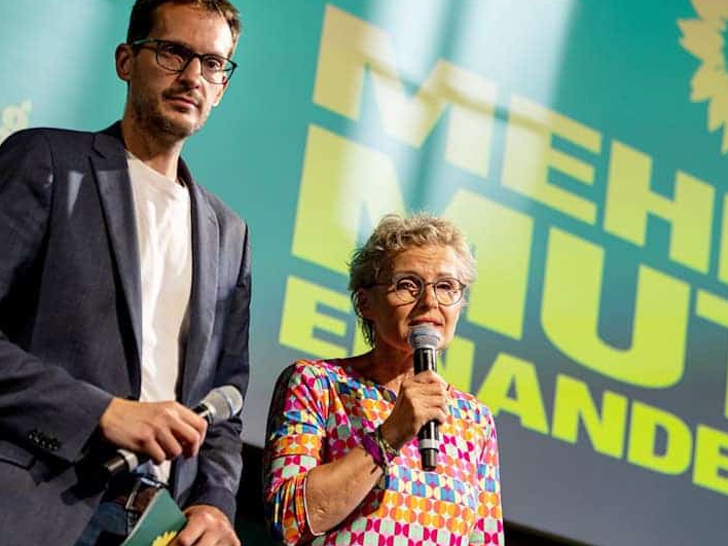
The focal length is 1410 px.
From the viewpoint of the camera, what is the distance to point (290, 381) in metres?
2.54

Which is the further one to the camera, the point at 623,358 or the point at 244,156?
the point at 623,358

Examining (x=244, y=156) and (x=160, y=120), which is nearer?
(x=160, y=120)

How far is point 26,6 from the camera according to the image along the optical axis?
9.54 ft

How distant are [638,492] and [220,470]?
2049 mm

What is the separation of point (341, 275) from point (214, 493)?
132 centimetres

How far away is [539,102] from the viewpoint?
13.1 feet

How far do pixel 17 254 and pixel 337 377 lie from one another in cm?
75

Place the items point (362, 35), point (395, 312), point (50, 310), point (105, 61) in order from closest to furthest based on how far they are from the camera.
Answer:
point (50, 310), point (395, 312), point (105, 61), point (362, 35)

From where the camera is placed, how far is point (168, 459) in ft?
6.36

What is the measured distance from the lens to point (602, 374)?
13.0ft

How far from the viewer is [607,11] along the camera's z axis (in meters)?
4.20

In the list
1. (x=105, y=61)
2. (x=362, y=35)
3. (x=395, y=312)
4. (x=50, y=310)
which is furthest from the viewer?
(x=362, y=35)

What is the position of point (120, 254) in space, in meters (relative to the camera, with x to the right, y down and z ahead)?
(-0.36, -0.03, 2.07)

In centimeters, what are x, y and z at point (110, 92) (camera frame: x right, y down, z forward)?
(-55, -39, 303)

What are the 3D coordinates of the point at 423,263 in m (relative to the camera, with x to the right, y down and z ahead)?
(0.11, -0.02, 2.60)

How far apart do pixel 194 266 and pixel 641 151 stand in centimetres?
233

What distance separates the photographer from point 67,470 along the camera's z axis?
1949 mm

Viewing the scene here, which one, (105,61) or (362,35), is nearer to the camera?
(105,61)

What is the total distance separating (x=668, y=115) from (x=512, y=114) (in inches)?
25.7

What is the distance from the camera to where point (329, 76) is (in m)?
3.48

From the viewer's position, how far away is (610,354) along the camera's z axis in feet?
13.1

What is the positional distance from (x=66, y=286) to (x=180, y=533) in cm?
39
